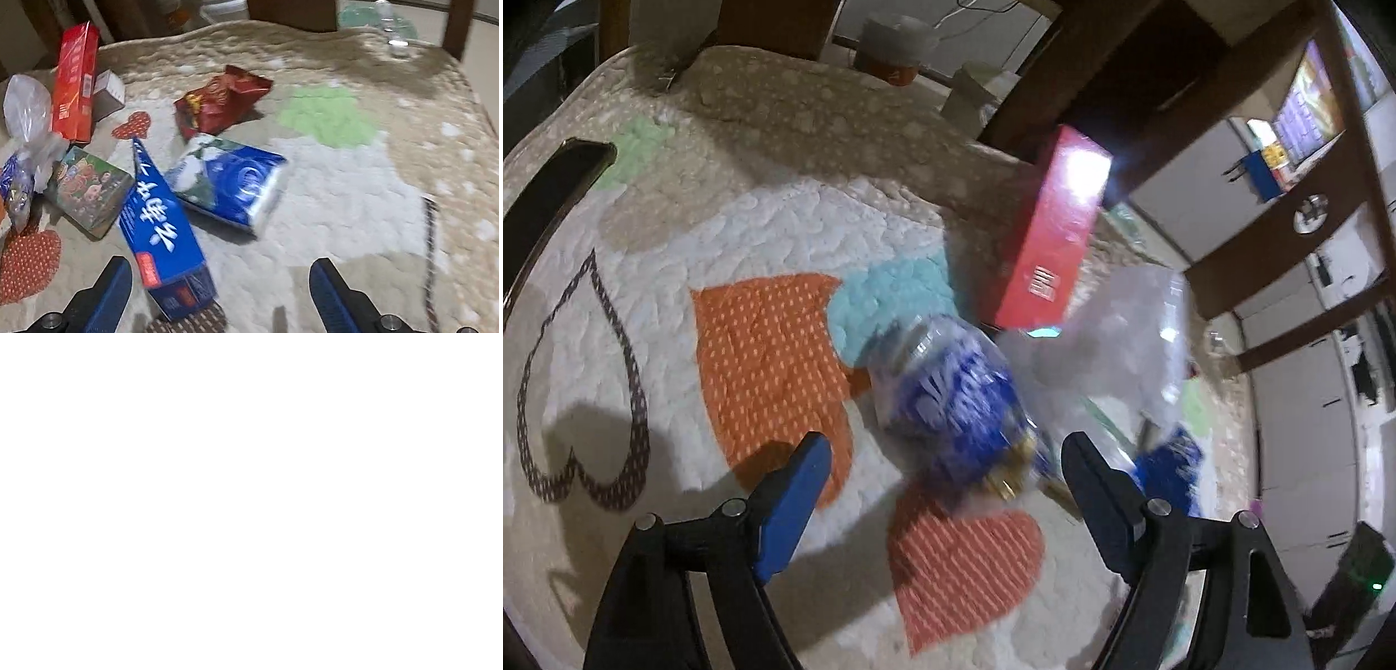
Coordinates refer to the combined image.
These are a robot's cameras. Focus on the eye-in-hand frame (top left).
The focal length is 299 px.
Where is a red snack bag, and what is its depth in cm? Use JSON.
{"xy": [221, 100], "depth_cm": 23.8}
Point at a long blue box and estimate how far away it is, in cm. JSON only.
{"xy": [162, 231], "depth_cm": 15.7}
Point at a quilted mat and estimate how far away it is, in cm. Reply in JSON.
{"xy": [347, 187], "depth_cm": 19.7}
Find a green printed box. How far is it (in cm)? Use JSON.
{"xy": [90, 187], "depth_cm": 22.6}
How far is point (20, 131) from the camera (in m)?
0.19
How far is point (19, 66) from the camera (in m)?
0.34
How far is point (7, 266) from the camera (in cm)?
22.2
